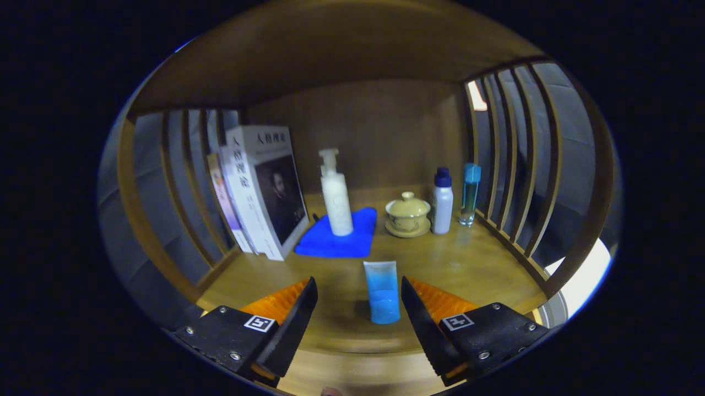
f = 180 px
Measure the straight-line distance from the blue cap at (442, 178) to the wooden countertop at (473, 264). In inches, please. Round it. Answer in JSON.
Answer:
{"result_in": 7}
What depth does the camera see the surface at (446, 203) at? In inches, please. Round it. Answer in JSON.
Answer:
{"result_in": 11}
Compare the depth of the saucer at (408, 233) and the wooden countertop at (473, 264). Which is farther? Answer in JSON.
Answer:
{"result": "saucer"}
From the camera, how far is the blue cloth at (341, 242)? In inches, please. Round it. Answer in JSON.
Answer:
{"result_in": 12}
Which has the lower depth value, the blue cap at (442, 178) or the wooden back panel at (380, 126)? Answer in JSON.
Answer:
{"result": "blue cap"}
